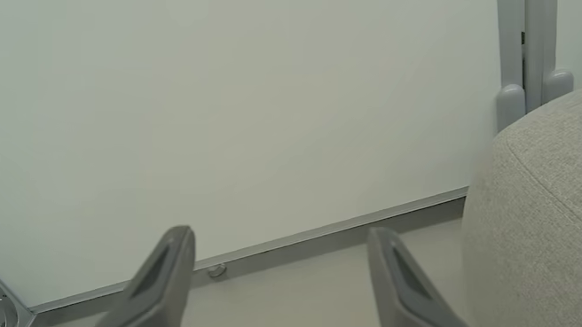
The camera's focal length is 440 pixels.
Input: Guess how far the post @ 540,5 is from the lens. I need it in centimeters. Round it.
Output: 62 cm
Input: Guess how far the point at 170,170 is from the lens. I need it in centimeters. Round it.
Output: 70 cm
Input: Guess how far the point at 455,147 is from the lens. I need it in centimeters. Round it.
Output: 71 cm
